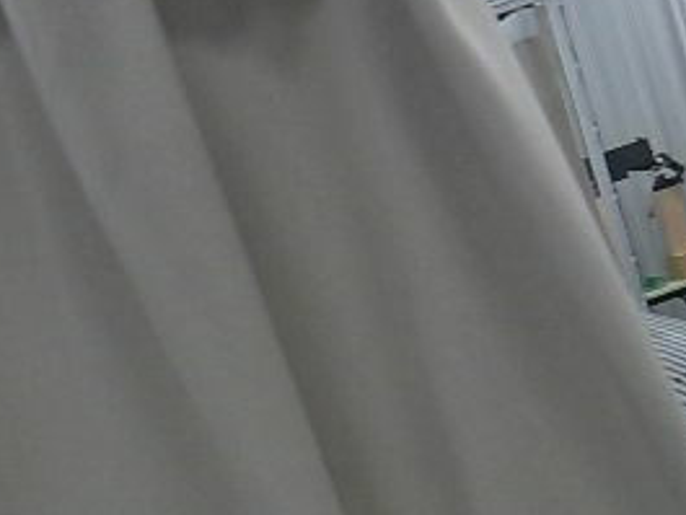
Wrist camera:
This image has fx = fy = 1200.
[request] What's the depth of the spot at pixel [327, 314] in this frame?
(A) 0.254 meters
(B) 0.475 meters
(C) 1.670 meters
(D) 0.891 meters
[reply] (D)
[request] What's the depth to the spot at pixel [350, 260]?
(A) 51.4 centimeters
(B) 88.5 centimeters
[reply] (B)
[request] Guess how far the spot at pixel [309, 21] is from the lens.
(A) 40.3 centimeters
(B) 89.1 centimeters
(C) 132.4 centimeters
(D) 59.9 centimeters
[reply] (B)
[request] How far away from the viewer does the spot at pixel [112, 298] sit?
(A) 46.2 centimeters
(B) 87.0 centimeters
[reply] (B)
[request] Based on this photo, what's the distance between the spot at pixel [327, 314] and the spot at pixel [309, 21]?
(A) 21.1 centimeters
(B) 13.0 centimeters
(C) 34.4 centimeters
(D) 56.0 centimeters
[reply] (A)
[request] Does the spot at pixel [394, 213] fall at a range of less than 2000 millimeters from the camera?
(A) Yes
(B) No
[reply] (A)
